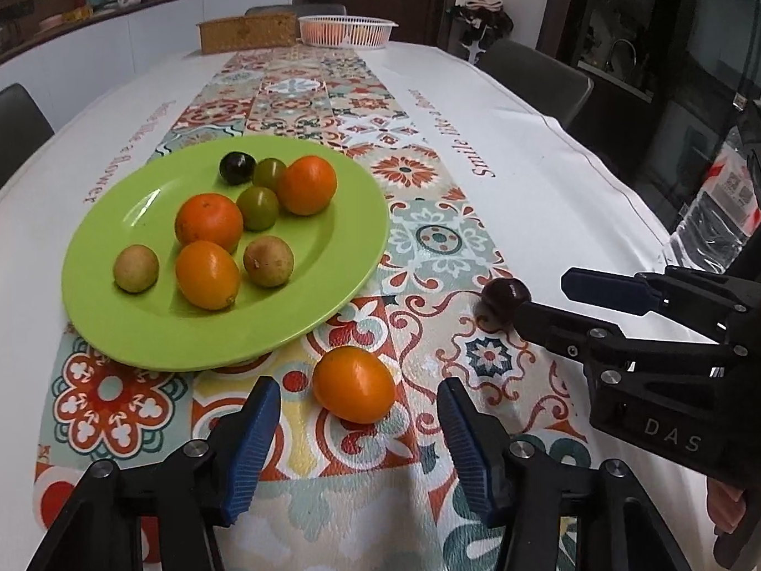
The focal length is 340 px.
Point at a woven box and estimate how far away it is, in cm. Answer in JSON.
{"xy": [255, 30], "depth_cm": 64.4}
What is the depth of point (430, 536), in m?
0.112
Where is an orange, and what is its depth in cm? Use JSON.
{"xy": [354, 386], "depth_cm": 12.8}
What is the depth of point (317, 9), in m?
0.854
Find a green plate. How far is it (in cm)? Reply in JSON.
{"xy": [154, 331], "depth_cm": 14.5}
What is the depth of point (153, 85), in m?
0.490
